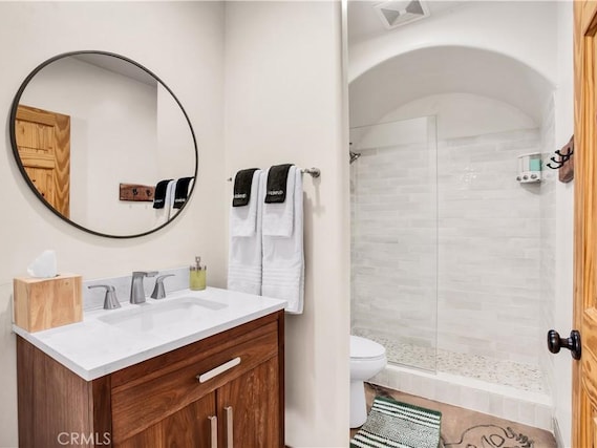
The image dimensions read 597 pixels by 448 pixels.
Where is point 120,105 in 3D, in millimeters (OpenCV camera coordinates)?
(-774, -515, 1392)

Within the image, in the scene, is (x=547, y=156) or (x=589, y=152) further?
(x=547, y=156)

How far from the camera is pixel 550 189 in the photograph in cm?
198

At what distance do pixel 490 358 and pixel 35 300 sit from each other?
2.86 m

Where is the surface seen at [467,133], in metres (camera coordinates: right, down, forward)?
(1.34, -0.72, 2.57)

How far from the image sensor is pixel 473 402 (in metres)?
1.96

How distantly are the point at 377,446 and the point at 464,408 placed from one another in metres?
0.68

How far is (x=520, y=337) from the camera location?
2412 millimetres

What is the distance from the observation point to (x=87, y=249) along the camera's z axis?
1.27 metres

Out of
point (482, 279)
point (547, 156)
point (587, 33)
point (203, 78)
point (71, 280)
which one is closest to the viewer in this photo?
point (587, 33)

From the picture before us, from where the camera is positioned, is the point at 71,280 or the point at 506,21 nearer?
the point at 71,280

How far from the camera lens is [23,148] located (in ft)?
3.63

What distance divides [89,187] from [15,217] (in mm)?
271

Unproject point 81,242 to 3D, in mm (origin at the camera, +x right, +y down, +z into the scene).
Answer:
(-847, 74, 1250)

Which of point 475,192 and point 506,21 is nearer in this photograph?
point 506,21

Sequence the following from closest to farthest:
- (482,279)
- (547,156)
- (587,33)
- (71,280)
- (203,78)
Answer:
1. (587,33)
2. (71,280)
3. (203,78)
4. (547,156)
5. (482,279)

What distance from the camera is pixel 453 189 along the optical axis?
2645 millimetres

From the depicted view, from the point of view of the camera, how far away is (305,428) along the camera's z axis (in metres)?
1.52

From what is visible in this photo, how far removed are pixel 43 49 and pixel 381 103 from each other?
7.28 feet

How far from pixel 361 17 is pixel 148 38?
1292 mm

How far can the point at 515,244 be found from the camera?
7.97 feet

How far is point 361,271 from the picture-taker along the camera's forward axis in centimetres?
296

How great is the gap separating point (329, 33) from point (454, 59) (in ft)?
3.72
